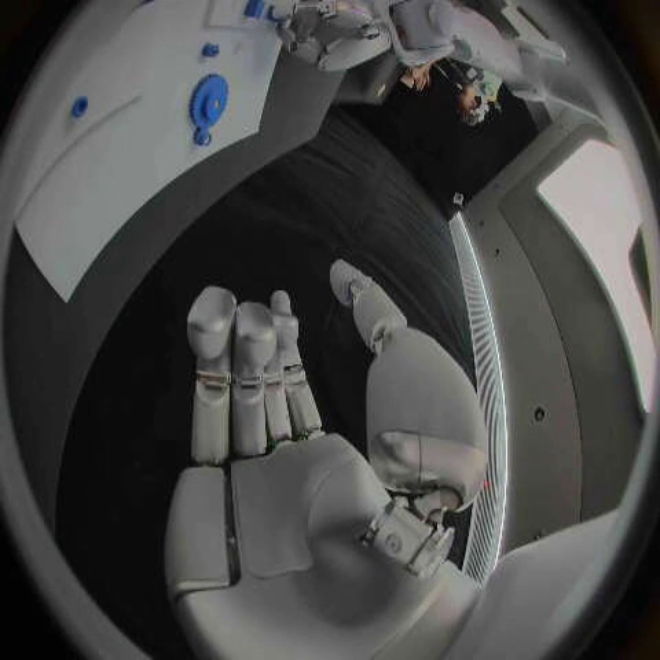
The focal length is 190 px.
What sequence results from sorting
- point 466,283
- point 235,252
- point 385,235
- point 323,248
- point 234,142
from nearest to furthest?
1. point 234,142
2. point 235,252
3. point 323,248
4. point 385,235
5. point 466,283

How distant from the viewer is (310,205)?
92.4cm

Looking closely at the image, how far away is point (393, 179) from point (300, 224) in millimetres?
1563

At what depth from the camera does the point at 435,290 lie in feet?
4.344

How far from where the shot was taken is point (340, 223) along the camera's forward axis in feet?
3.256

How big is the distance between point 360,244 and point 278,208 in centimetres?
48.7

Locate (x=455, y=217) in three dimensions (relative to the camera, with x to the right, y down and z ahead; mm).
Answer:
(2080, -1421, 2316)

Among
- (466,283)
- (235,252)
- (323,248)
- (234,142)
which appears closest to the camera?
(234,142)

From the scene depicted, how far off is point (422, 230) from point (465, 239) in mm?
1038

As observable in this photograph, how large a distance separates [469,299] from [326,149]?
191.7 centimetres

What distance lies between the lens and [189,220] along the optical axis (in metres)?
0.264

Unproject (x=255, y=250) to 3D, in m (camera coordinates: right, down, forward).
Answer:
(-0.283, -0.253, 0.690)

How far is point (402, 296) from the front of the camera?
3.461 feet

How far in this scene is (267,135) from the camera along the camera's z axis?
0.332m

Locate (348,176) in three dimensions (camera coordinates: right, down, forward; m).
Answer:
(0.180, -0.944, 1.241)

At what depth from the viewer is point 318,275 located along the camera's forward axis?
2.597 ft

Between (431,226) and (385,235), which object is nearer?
(385,235)

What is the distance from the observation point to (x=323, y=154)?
119.6cm

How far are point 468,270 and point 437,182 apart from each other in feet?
3.890

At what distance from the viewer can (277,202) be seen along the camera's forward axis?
825mm

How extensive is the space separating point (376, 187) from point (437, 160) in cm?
150.4

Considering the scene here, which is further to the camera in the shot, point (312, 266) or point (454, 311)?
point (454, 311)

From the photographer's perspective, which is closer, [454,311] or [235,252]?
[235,252]
